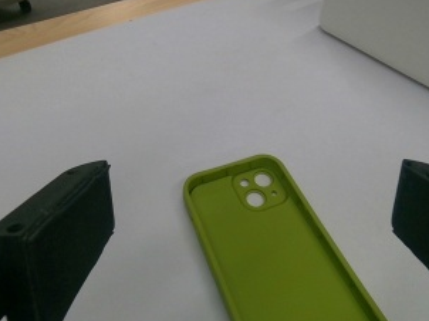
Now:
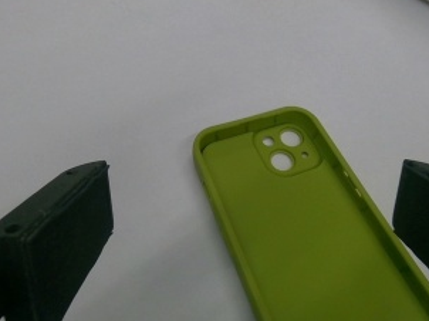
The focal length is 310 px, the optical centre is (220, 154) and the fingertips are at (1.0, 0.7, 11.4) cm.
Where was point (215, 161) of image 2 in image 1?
[200, 199]
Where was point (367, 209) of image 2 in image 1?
[322, 237]
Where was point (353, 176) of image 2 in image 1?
[311, 211]
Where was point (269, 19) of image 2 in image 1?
[246, 81]
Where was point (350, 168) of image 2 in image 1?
[308, 204]
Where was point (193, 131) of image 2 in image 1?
[183, 176]
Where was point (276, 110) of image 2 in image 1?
[250, 157]
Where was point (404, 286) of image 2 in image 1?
[351, 298]
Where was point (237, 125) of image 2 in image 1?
[219, 170]
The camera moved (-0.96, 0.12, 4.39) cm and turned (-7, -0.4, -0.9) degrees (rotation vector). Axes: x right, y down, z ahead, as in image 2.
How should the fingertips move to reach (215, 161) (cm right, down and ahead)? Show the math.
In image 1: (200, 199)
Lens distortion: small
Without the rotation = (200, 199) rotated by (7, 0.4, 0.9) degrees = (202, 161)
Shift in x = 202 - 215 = -13 px
Pixels from centre = 202 - 220 = -18 px
Depth = (focal length × move right - pixels from centre × move ahead) / shift = (310 × (-0.96) - (-18) × 4.39) / (-13) = (-297.6 - (-79.02)) / (-13) = -218.58 / (-13) = 16.8 cm
Right of the camera = (x - centre x) × depth / focal length = (215 - 220) × 16.8 / 310 = -0.3 cm
Down from the camera = (y - centre y) × depth / focal length = (161 - 154) × 16.8 / 310 = 0.4 cm
Offset = (right, down, depth) - fingertips = (-0.3, 0.4, 16.8) - (1.0, 0.7, 11.4) = (-1.3, -0.3, 5.4) cm
Between the fingers? no
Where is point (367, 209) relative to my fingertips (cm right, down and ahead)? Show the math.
In image 1: (322, 237)
Lens distortion: small
Without the rotation = (322, 237) rotated by (7, 0.4, 0.9) degrees = (321, 199)
Shift in x = 321 - 367 = -46 px
Pixels from centre = 321 - 220 = 101 px
Depth = (focal length × move right - pixels from centre × move ahead) / shift = (310 × (-0.96) - 101 × 4.39) / (-46) = (-297.6 - 443.39) / (-46) = -740.99 / (-46) = 16.1 cm
Right of the camera = (x - centre x) × depth / focal length = (367 - 220) × 16.1 / 310 = 7.6 cm
Down from the camera = (y - centre y) × depth / focal length = (209 - 154) × 16.1 / 310 = 2.9 cm
Offset = (right, down, depth) - fingertips = (7.6, 2.9, 16.1) - (1.0, 0.7, 11.4) = (6.6, 2.2, 4.7) cm
Between the fingers? no
